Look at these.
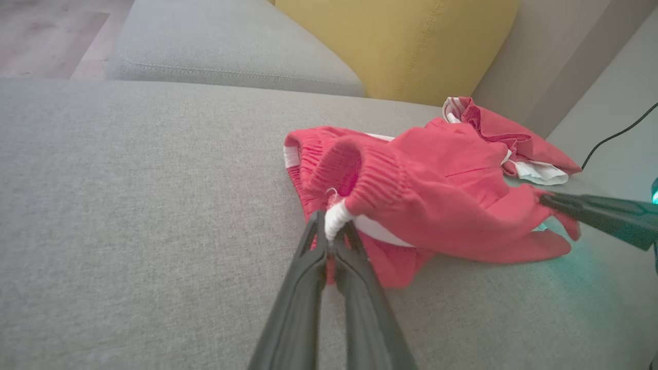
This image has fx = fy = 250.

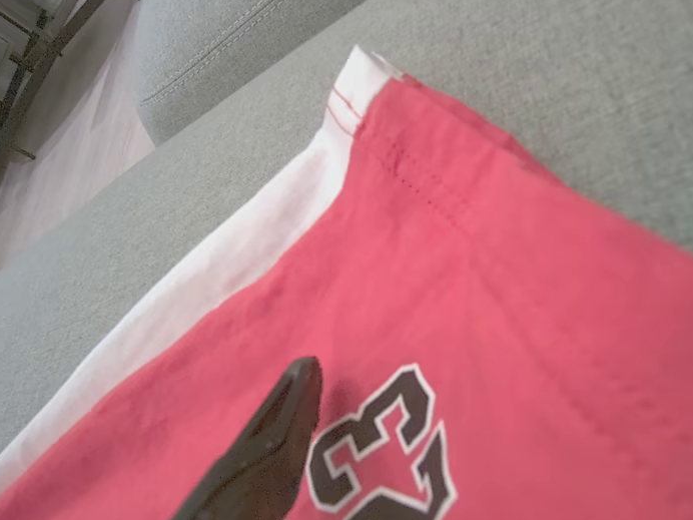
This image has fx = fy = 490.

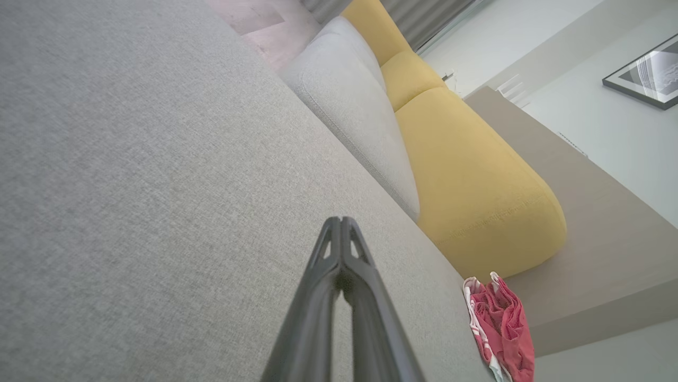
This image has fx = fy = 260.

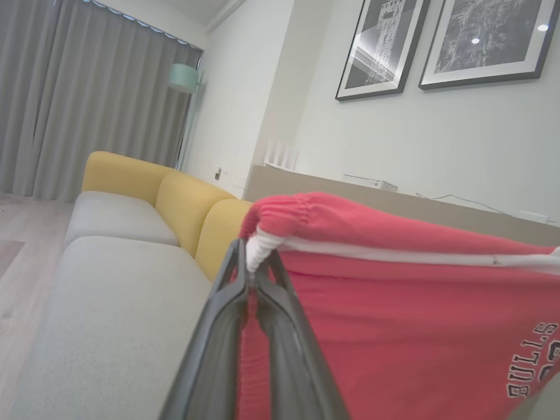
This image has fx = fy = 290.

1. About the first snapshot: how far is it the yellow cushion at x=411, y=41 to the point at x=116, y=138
24.1 inches
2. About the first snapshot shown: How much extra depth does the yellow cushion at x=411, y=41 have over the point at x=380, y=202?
19.4 inches
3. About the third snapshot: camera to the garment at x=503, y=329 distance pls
17.0 inches
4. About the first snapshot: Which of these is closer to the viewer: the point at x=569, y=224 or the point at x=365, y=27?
the point at x=569, y=224
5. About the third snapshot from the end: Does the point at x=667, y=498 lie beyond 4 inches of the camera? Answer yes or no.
no
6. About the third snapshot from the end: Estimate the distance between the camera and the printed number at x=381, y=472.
3.3 inches
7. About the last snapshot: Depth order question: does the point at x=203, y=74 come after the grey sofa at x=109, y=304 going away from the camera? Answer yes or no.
yes
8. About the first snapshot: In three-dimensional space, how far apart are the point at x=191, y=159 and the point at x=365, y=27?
27.1 inches
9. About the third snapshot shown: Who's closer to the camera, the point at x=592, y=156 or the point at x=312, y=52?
the point at x=312, y=52
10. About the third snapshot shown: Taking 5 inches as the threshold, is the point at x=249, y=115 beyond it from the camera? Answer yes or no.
yes
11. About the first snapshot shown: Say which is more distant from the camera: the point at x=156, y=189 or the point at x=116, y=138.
the point at x=116, y=138
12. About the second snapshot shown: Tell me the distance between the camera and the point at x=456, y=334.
3.5 inches
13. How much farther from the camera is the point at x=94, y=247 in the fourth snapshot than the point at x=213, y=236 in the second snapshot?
37.1 inches
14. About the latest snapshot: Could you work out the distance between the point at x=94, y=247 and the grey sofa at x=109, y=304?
18.8 inches
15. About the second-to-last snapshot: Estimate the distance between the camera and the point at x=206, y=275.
6.2 inches
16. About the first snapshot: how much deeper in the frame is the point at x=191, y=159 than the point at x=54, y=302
3.5 inches
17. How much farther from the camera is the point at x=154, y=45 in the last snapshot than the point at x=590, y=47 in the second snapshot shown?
118.5 inches
